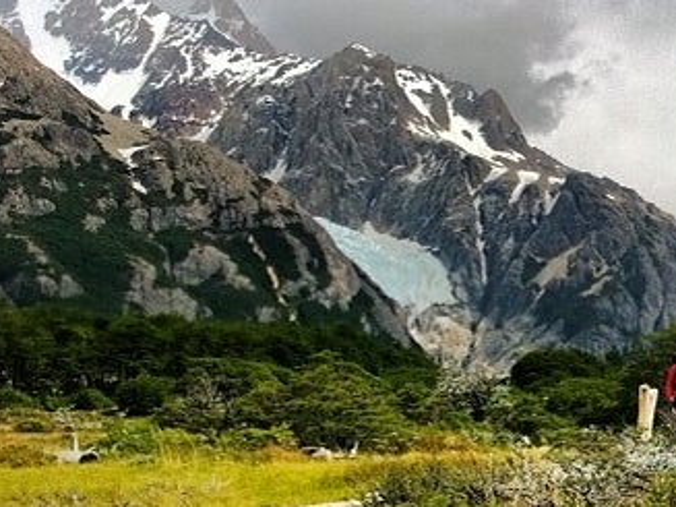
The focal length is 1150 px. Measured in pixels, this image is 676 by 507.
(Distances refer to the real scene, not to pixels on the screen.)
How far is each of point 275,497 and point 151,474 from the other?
15.9ft

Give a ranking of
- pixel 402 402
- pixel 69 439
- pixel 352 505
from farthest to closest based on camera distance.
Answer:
pixel 402 402 > pixel 69 439 > pixel 352 505

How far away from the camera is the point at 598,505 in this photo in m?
16.0

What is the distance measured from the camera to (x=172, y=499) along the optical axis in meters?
23.9

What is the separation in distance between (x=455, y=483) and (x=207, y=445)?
21292 millimetres

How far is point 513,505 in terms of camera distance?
55.5 ft

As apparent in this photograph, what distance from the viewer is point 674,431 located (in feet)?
69.6

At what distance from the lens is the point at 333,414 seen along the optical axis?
4303 cm

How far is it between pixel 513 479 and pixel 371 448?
73.6ft

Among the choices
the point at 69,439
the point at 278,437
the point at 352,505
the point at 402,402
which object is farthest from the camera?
the point at 402,402

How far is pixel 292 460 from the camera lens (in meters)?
34.1

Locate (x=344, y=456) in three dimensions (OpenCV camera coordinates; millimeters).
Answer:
(208, 6496, 36900)

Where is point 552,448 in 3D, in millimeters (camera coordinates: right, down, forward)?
(4485, 4059, 23769)

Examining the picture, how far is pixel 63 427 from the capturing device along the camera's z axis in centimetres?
6830

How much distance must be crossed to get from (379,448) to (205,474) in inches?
471

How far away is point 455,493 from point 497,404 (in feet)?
187

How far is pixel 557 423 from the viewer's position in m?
64.2

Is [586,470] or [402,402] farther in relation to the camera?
[402,402]

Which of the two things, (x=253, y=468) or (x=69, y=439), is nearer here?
(x=253, y=468)

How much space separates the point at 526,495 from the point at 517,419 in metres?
52.5

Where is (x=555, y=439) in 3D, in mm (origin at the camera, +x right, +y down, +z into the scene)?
(5516, 4734, 28950)

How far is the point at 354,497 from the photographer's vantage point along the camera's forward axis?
22537mm
